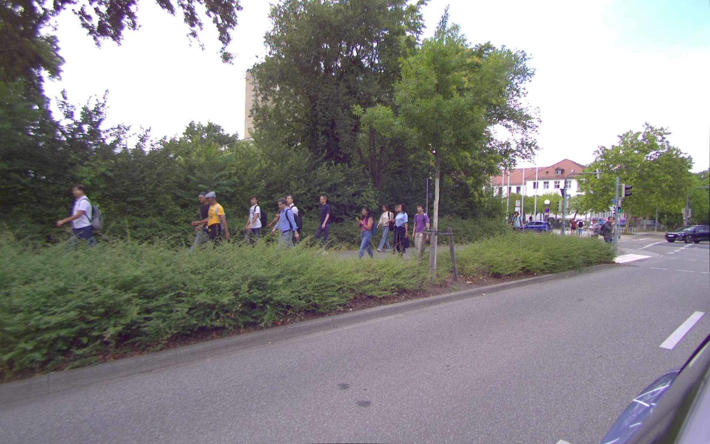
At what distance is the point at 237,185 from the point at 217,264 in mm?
7687

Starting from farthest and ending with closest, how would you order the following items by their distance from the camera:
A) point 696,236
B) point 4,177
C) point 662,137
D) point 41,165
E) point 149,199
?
point 662,137
point 696,236
point 149,199
point 41,165
point 4,177

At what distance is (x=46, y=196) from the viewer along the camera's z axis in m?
8.43

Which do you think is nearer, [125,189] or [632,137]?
[125,189]

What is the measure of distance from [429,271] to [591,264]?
7.80 m

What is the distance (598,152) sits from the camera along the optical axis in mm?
44143

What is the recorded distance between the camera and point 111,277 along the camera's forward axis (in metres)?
3.67

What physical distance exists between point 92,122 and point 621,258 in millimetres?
19379

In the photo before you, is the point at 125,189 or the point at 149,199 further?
the point at 149,199

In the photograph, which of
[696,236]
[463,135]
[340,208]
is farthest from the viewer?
[696,236]

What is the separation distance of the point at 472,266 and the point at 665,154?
4411 cm

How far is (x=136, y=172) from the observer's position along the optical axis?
10.7 meters

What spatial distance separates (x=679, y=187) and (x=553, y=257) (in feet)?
152

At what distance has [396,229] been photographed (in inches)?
447

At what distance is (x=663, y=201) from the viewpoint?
4994 centimetres

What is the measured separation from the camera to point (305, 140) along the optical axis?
1654 cm

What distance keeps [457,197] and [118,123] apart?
16.4 m

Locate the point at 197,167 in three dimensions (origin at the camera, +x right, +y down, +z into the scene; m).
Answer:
(-4.50, -1.43, 10.82)

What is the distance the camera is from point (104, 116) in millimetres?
9757

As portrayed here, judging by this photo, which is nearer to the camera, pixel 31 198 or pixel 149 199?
pixel 31 198

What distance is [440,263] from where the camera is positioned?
8430 mm

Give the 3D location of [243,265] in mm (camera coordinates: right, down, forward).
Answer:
(-1324, 566, 4560)

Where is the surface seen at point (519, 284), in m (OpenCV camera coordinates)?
(3.86, 1.46, 8.37)
